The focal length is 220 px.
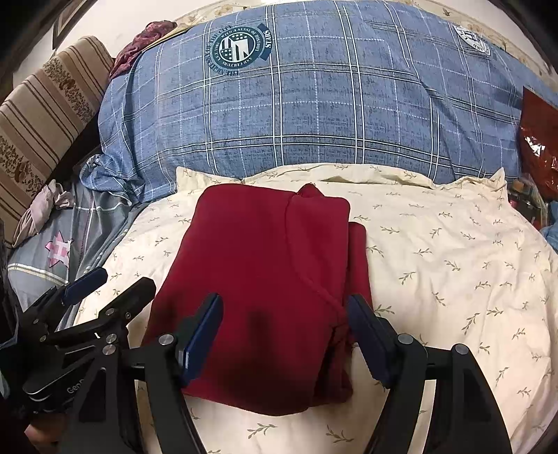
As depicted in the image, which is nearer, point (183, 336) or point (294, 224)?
point (183, 336)

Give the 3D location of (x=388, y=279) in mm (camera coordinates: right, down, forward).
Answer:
(113, 44, 205)

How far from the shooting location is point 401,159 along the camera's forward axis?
1.135 ft

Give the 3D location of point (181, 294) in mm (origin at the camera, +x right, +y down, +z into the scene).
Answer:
(-94, 53, 182)

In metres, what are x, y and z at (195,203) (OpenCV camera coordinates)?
(-0.170, -0.068, 0.394)

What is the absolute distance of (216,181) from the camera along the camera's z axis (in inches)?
17.12

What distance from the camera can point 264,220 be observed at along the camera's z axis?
229 millimetres

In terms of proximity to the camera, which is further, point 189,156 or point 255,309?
point 189,156

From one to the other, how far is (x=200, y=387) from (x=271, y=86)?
469 mm

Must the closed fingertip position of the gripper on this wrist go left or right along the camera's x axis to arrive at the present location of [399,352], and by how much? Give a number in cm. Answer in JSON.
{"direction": "right", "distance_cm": 4.2}

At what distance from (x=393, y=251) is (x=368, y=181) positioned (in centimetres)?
18.7

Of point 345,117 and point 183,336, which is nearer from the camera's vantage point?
point 183,336

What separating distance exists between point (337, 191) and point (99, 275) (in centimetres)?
36.1

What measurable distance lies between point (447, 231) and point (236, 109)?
439 mm

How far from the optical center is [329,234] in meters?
0.200

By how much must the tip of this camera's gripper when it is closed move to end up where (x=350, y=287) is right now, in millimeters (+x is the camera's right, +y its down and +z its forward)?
(57, 5, 44)

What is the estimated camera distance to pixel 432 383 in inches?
4.56

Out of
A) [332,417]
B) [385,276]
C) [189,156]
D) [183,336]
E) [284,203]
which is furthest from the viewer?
[189,156]

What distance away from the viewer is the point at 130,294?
11.7 cm

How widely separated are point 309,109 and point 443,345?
1.365 ft

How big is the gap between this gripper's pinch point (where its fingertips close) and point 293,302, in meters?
0.033

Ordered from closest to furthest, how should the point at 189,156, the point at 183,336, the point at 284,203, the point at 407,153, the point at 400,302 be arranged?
the point at 183,336 → the point at 400,302 → the point at 284,203 → the point at 407,153 → the point at 189,156

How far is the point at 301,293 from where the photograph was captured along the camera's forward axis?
0.539 feet

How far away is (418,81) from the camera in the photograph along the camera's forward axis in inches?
10.42

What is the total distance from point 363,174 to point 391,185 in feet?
0.190

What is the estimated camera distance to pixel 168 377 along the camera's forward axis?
5.1 centimetres

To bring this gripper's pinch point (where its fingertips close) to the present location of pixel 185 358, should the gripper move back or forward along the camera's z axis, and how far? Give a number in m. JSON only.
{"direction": "back", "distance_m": 0.066}
